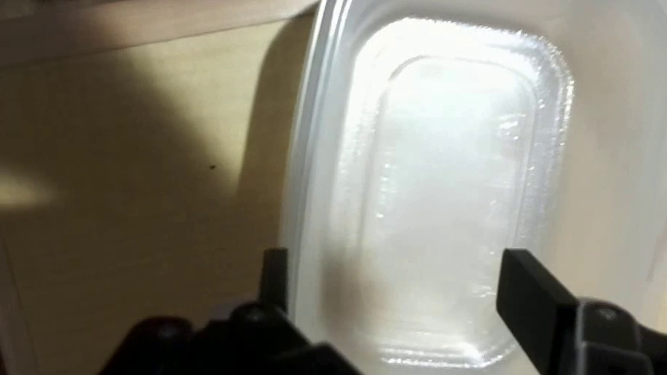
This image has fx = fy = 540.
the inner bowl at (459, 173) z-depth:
28 centimeters
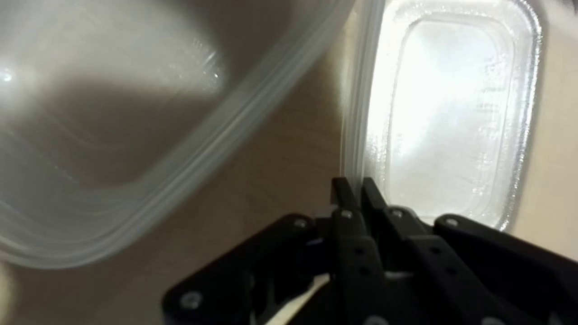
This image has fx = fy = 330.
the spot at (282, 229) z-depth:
12 centimeters
